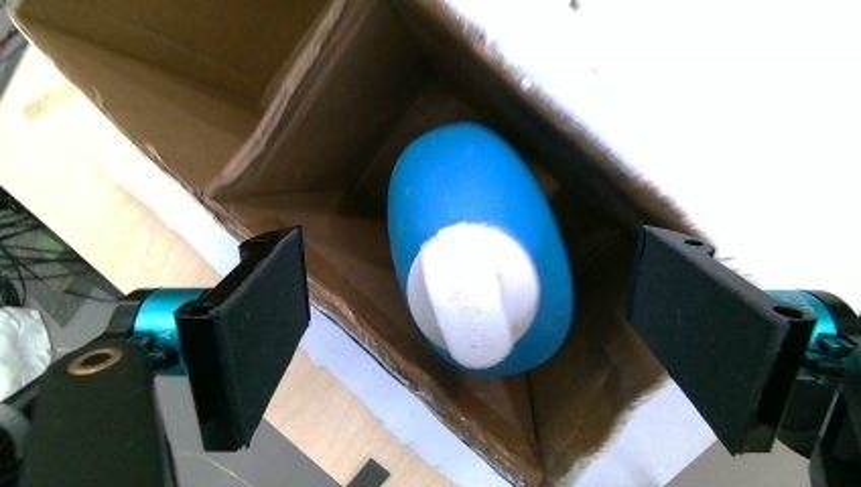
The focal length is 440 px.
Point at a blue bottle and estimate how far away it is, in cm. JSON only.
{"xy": [482, 268], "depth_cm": 9.8}
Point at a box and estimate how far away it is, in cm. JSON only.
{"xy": [311, 126], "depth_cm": 17.7}
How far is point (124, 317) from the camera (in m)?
0.076
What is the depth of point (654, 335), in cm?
9.5
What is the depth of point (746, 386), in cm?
6.9
